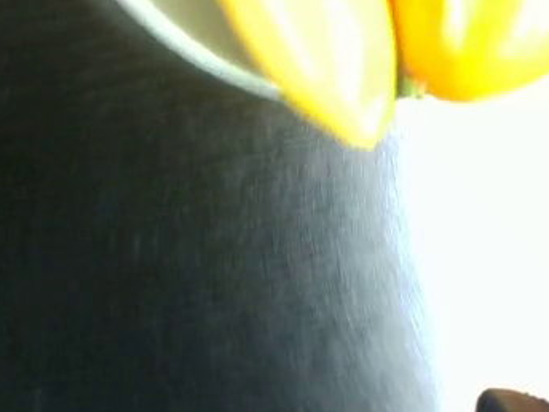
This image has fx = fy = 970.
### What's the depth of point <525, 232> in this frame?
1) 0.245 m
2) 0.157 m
1) 0.245 m

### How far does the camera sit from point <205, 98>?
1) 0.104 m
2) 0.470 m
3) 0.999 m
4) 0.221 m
4) 0.221 m

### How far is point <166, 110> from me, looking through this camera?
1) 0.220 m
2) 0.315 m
1) 0.220 m

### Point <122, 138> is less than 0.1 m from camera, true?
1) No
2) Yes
1) No

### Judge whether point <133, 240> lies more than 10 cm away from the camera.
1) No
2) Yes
2) Yes

